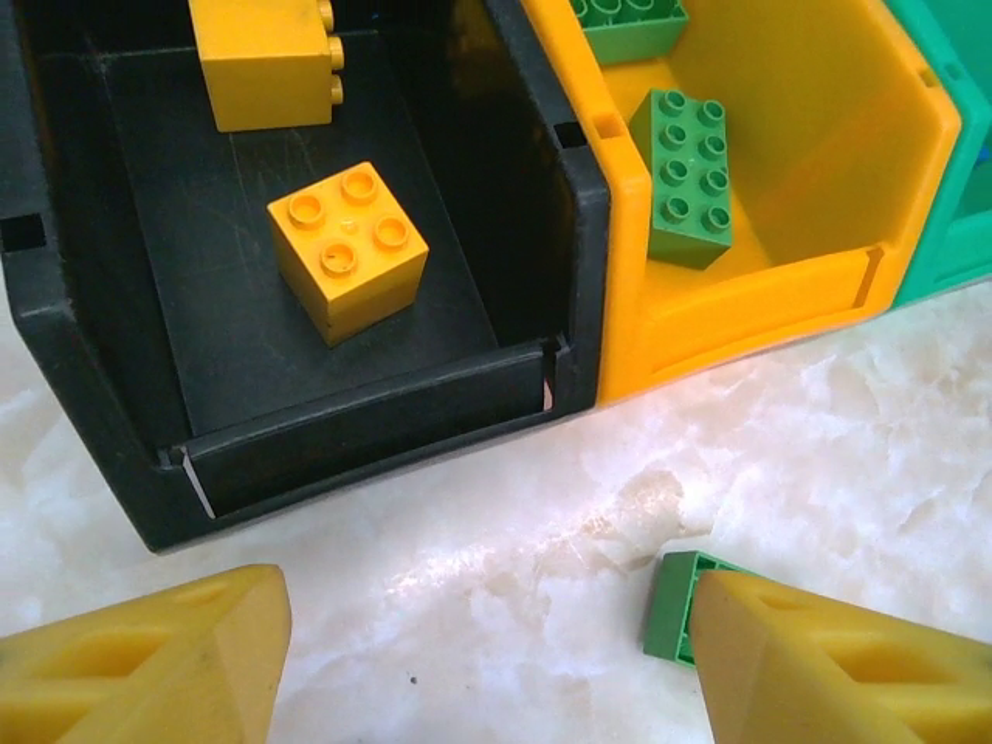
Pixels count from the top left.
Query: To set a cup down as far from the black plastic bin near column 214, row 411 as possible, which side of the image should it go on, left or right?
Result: right
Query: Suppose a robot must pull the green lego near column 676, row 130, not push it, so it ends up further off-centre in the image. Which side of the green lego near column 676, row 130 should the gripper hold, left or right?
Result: right
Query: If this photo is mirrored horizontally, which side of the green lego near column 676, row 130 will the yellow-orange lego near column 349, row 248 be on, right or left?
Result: right
